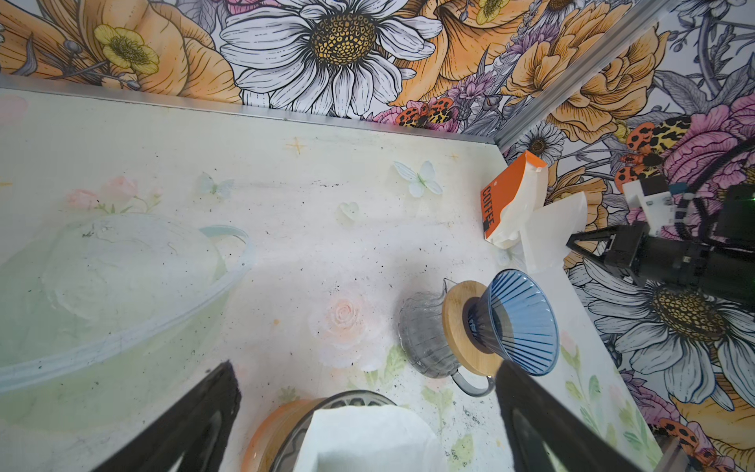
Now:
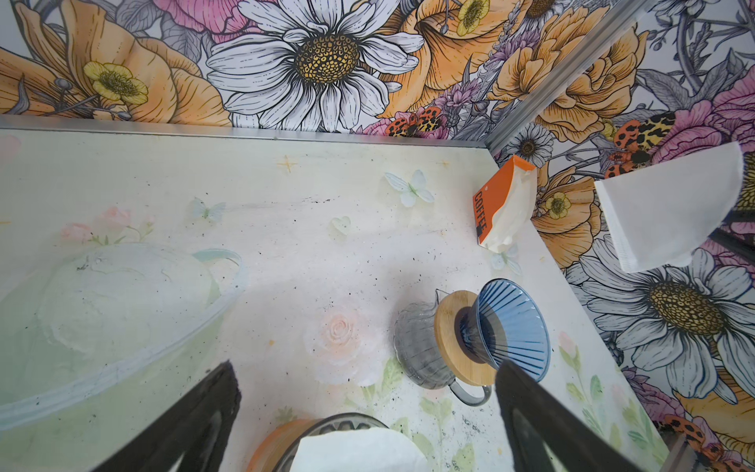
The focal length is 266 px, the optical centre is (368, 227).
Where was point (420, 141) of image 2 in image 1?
[430, 133]
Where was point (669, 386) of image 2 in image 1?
[666, 390]
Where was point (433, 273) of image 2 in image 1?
[439, 265]
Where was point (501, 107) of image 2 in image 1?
[514, 103]
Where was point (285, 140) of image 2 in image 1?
[295, 122]
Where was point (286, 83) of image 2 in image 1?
[299, 62]
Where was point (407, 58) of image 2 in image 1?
[424, 44]
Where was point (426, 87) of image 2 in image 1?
[440, 77]
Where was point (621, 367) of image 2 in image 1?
[619, 369]
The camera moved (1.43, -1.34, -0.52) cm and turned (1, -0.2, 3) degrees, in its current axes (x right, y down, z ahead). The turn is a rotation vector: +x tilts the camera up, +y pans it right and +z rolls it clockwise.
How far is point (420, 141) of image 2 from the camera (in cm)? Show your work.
Same point in image 1: (430, 133)
Lens distortion: small
Without the rotation = (430, 133) rotated by (-1, 0.2, -3) degrees = (426, 135)
Disparity in x = 426 - 420 = 6 px, too small to triangulate
Depth ≈ 66.5 cm
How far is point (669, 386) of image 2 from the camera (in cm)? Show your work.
Same point in image 1: (666, 390)
Lens distortion: small, but non-square pixels can throw off triangulation
Depth ≈ 55.2 cm
